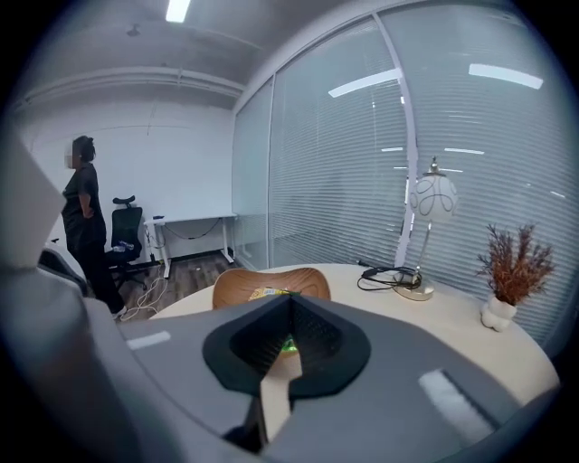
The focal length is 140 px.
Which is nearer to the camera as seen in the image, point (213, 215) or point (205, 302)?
point (205, 302)

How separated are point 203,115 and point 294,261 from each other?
257.0cm

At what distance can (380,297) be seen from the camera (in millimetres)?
334

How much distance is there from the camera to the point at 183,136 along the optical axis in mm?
1473

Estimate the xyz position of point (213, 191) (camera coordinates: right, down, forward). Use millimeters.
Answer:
(-1186, -566, 1855)

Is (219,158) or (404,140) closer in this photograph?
(404,140)

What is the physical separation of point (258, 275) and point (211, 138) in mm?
2360

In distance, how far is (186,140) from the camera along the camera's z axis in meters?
1.520

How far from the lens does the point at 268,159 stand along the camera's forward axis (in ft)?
3.881

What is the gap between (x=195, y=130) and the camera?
1.562 metres

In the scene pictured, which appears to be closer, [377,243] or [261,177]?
[377,243]

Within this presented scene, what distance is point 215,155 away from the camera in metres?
1.797

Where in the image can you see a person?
(86, 227)

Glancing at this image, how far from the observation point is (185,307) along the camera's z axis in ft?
0.862

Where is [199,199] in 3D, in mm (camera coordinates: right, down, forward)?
(-1352, -431, 1759)

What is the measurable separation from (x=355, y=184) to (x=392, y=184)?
0.591 ft

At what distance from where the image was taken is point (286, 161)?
3.327 feet

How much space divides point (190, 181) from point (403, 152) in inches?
91.13

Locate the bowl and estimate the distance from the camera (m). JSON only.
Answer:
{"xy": [237, 283], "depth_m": 0.299}
